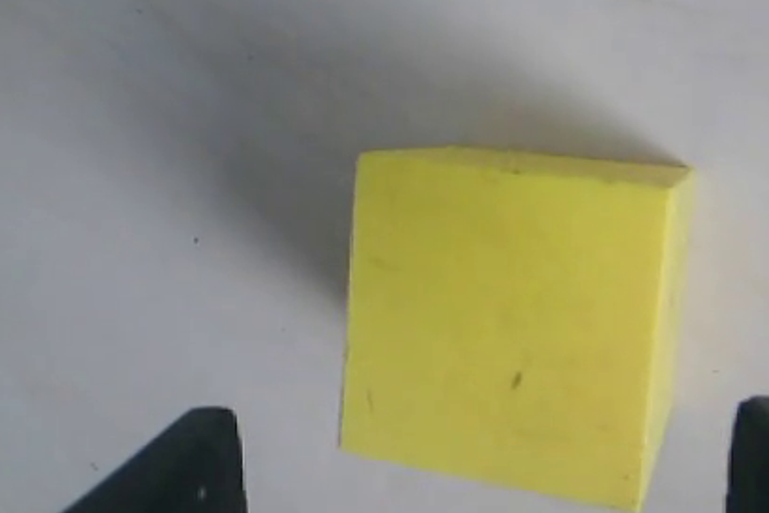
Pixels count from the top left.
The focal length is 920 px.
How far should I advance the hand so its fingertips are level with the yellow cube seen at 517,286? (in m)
Still 0.053 m.
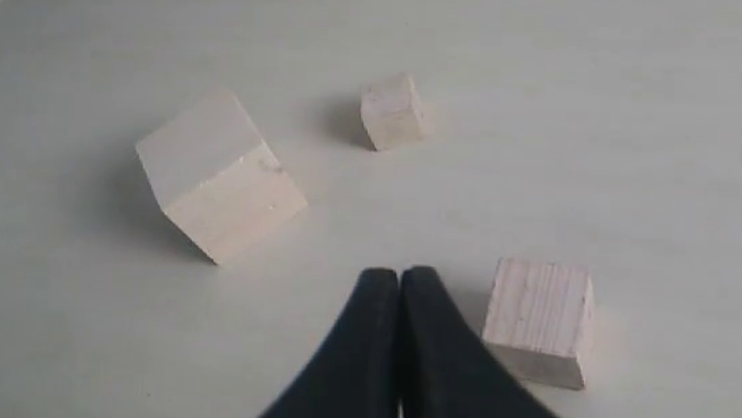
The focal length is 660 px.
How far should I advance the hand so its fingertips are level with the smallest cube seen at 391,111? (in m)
Still 0.363 m.
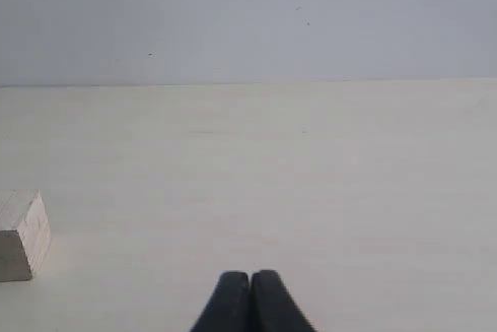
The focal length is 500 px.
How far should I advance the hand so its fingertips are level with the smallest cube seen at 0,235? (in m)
Still 0.217 m.
